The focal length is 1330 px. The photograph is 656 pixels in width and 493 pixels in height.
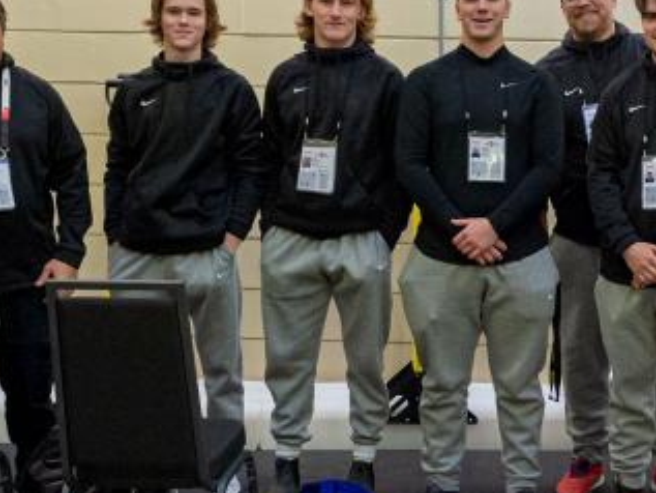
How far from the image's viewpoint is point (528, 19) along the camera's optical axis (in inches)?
185

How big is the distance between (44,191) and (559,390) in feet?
6.41

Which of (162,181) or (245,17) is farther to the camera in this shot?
(245,17)

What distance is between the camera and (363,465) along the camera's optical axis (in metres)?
4.06

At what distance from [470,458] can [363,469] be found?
61cm

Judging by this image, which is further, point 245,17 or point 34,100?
point 245,17

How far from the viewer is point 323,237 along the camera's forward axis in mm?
3854

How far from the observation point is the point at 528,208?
3531 millimetres

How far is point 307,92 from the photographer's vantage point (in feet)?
12.6

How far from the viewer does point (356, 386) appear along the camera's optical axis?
401 cm

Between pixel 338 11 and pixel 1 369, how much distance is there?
136cm

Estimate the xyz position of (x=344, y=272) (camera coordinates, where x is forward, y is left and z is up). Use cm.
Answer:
(383, -5, -7)

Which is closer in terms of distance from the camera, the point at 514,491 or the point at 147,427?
the point at 147,427

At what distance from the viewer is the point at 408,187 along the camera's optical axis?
3647 mm

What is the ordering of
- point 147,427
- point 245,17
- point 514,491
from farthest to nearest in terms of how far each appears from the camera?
1. point 245,17
2. point 514,491
3. point 147,427

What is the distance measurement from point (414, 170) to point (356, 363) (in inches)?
26.5

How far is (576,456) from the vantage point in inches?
158

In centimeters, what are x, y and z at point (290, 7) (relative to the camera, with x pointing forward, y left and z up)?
(486, 13, 86)

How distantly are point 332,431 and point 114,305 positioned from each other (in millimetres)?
1803

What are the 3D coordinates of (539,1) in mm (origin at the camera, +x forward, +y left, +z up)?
(4689, -753, 880)

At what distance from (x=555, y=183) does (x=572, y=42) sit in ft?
2.14

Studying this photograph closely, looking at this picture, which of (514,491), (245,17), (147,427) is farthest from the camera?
(245,17)

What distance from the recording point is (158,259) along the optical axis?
3.97 meters
